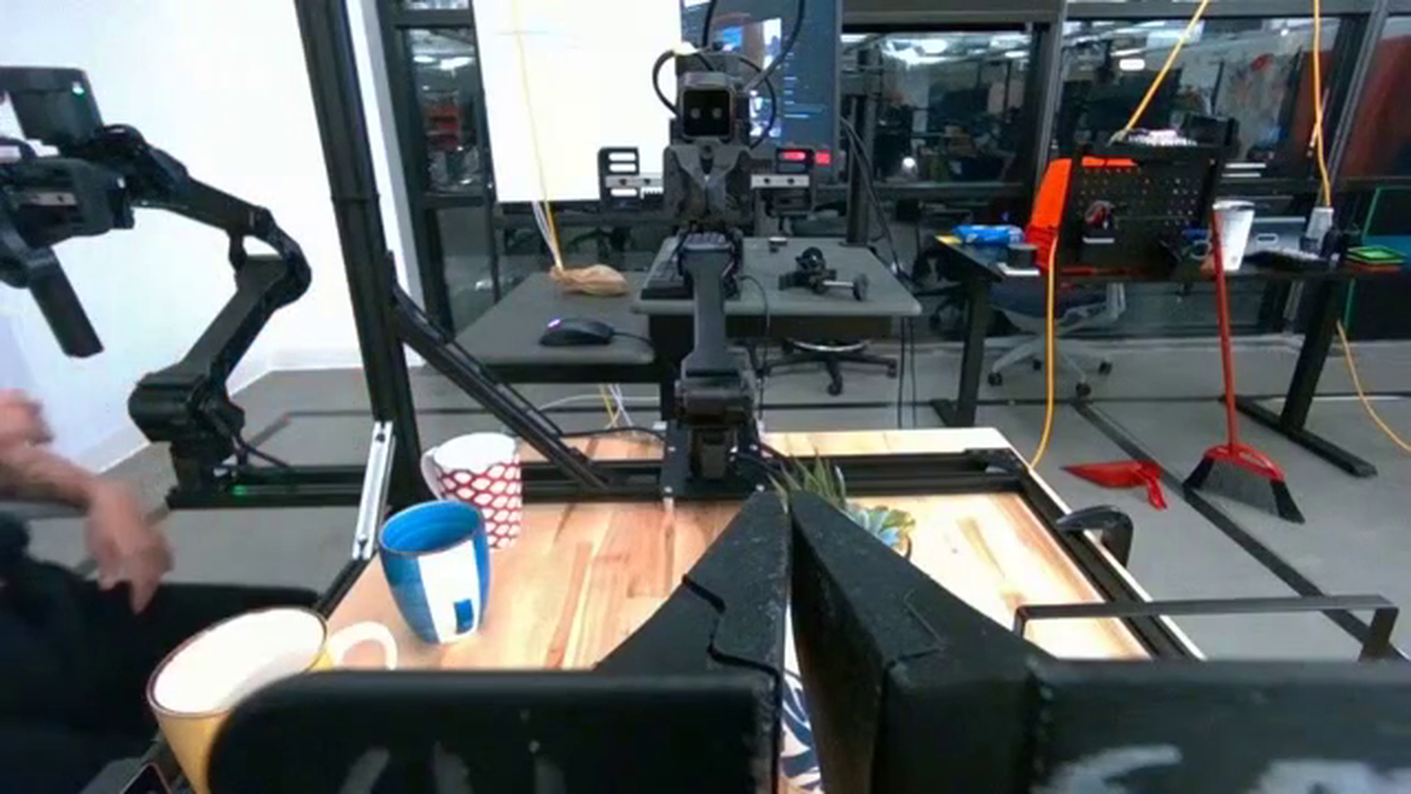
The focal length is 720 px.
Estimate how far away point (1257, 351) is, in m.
3.82
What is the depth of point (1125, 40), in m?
3.36
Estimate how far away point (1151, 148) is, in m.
2.13
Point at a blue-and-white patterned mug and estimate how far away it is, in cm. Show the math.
Position in the image: (433, 550)
Opposite edges: (423, 506), (456, 639)
Span in pixels = sqrt((456 - 423)^2 + (639 - 506)^2) = 137 px
Actual span ≈ 11.7 cm
Depth = focal length * actual span / span in pixels = 720 * 11.7 / 137 = 61.5 cm
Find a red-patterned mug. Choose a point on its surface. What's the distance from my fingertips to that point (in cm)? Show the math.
Where the fingertips would meet: at (787, 522), depth ≈ 10.9 cm
Red-patterned mug: at (472, 464), depth ≈ 71.1 cm
Forward = object depth - fingertip depth = 71.1 - 10.9 = 60.2 cm
Right of the fingertips ≈ -25.5 cm
Down from the fingertips ≈ 4.5 cm
Straight-line distance = sqrt(forward^2 + right^2 + down^2) = sqrt(60.2^2 + (-25.5)^2 + 4.5^2) = 65.5 cm
